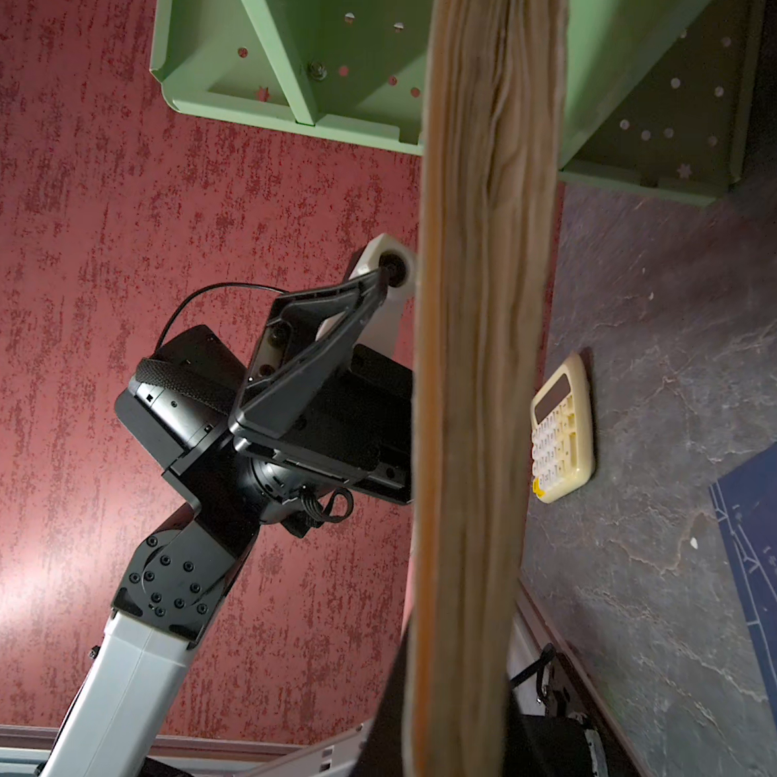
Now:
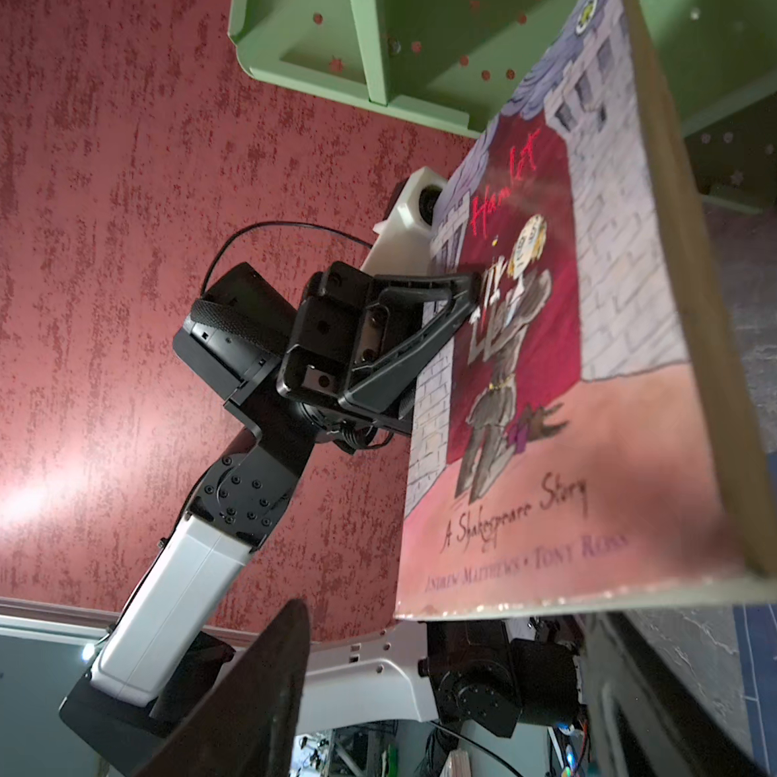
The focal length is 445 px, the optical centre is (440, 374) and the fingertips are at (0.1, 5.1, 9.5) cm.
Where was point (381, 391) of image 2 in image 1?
[281, 407]
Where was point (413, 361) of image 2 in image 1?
[317, 366]
